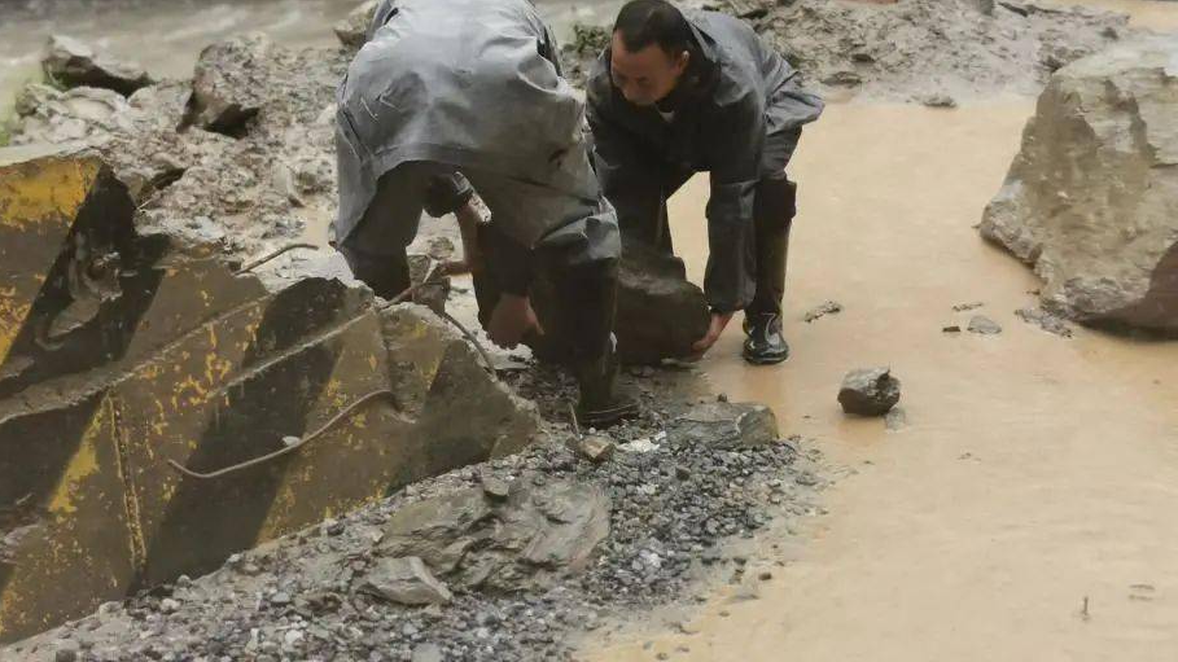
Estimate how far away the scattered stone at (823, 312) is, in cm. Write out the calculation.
Edge pixels: (803, 318), (842, 305)
Real size ≈ 14.8 cm
Apparent size = √((842 − 803)² + (318 − 305)²) = 41 px
Focal length ≈ 1370 px
Distance = focal length × real size ÷ apparent size = 1370 × 14.8 ÷ 41 = 494.5 cm
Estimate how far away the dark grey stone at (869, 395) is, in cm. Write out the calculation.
Edge pixels: (837, 392), (901, 392)
Real size ≈ 18.2 cm
Apparent size = 901 − 837 = 64 px
Distance = focal length × real size ÷ apparent size = 1370 × 18.2 ÷ 64 = 389.6 cm
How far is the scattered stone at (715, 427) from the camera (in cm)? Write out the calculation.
Edge pixels: (665, 424), (777, 424)
Real size ≈ 30.5 cm
Apparent size = 777 − 665 = 112 px
Distance = focal length × real size ÷ apparent size = 1370 × 30.5 ÷ 112 = 373.1 cm
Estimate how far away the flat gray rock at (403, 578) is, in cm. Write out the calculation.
Edge pixels: (363, 584), (445, 584)
Real size ≈ 17.0 cm
Apparent size = 445 − 363 = 82 px
Distance = focal length × real size ÷ apparent size = 1370 × 17.0 ÷ 82 = 284.0 cm
